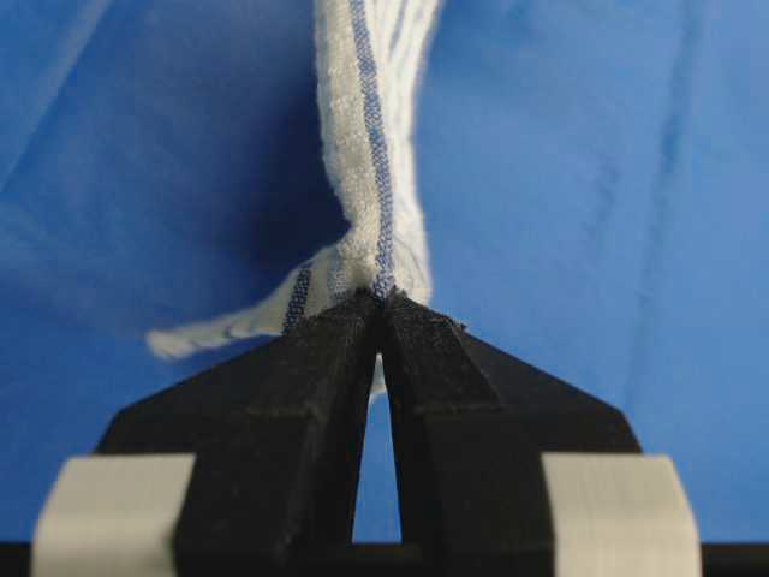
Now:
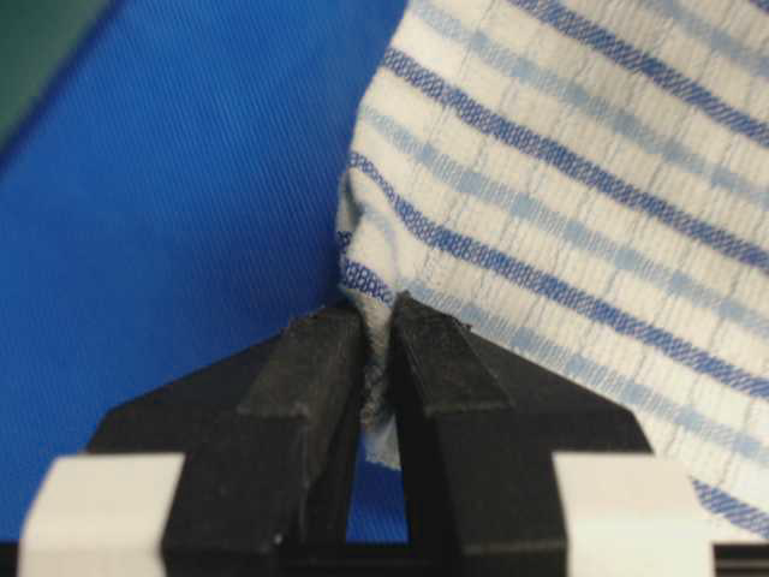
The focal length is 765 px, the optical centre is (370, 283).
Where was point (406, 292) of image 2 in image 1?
moved
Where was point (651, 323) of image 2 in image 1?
out of view
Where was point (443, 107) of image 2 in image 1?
out of view
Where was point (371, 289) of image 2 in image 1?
moved
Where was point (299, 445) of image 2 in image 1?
on the gripper
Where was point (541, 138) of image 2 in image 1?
out of view
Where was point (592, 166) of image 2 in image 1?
out of view
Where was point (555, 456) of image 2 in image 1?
on the gripper
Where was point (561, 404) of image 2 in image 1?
on the gripper
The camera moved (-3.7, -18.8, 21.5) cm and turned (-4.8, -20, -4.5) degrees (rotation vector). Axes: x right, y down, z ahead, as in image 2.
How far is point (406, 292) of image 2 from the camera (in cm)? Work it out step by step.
Match in image 1: it moved, so can't triangulate
Depth ≈ 14.4 cm
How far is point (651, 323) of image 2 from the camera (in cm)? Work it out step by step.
Match in image 1: out of view, so can't triangulate
Depth ≈ 14.3 cm
